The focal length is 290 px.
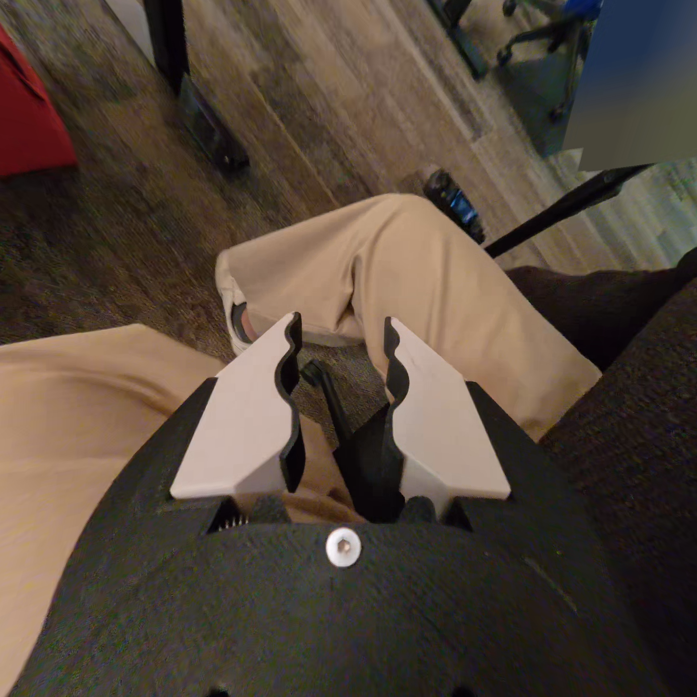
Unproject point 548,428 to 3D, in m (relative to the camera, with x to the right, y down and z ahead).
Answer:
(0.146, 0.058, 0.214)

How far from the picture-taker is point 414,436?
0.075m

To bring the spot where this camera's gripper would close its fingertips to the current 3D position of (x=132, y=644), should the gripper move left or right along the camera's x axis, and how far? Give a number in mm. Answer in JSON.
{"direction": "left", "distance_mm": 30}

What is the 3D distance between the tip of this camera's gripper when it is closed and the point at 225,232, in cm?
77.4

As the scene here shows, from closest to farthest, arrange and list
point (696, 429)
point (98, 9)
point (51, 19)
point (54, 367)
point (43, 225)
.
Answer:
point (696, 429) → point (54, 367) → point (43, 225) → point (51, 19) → point (98, 9)

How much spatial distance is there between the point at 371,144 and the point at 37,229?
3.195 feet

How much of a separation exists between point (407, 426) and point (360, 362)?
0.788 meters

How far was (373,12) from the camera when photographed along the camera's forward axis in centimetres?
116.5

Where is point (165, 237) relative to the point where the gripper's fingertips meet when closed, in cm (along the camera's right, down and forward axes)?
(-45.4, -26.0, 57.3)

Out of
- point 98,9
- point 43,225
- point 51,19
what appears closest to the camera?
point 43,225

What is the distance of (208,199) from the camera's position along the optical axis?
2.572 ft

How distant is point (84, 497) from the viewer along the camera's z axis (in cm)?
12.1

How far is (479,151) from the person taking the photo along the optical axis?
4.151 ft

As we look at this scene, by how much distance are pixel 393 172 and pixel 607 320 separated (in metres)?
1.004

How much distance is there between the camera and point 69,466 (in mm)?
126

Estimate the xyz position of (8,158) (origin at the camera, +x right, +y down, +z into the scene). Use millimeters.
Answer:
(-681, -381, 587)

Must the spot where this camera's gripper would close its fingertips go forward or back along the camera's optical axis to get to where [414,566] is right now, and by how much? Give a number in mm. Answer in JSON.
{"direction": "back", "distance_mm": 105}

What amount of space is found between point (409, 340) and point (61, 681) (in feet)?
0.356

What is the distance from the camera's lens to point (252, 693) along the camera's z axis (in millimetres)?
37

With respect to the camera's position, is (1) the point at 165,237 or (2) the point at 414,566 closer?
(2) the point at 414,566

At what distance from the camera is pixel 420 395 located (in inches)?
3.47

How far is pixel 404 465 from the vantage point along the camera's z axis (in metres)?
0.071

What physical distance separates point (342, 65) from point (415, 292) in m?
1.245

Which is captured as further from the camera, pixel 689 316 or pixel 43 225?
pixel 43 225

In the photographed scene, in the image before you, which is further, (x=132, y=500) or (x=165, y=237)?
(x=165, y=237)

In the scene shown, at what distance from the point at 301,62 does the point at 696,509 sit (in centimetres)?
137.5

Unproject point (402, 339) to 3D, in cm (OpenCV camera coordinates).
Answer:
(2.1, -0.4, 11.5)
